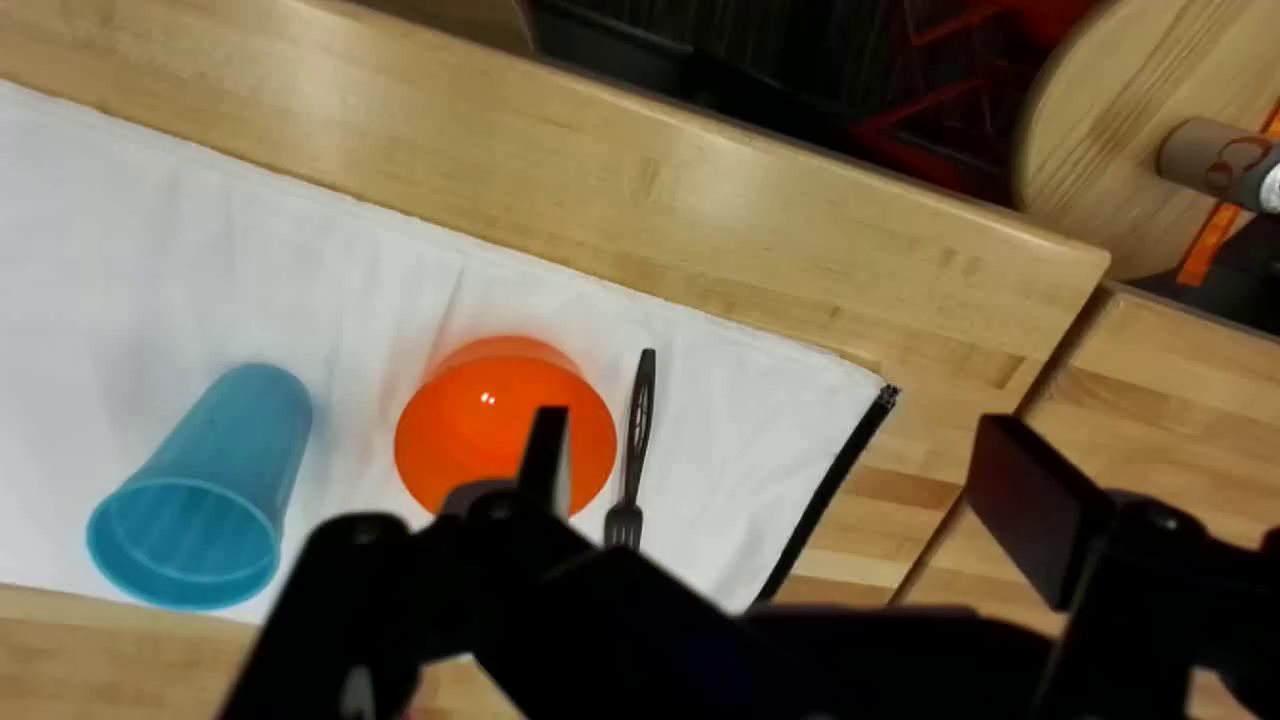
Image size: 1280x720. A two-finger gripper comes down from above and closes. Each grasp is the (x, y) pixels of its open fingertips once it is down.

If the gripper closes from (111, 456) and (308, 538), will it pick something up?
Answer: Yes

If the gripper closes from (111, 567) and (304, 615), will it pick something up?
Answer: No

